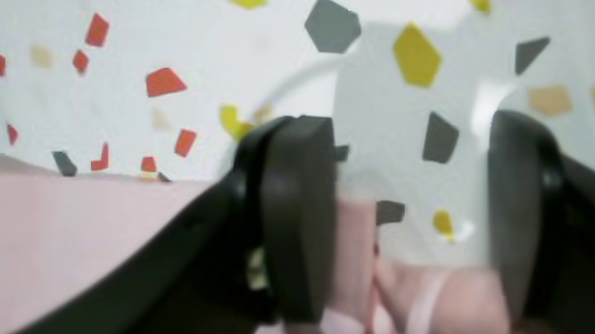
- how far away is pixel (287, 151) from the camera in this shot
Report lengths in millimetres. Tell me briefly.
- Pixel (287, 151) sits about 91 millimeters away.
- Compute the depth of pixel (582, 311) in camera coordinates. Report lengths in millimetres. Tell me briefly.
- 74 millimeters from the camera.
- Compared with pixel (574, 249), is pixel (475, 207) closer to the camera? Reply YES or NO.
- NO
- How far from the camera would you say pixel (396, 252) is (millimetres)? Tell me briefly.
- I'd estimate 138 millimeters.
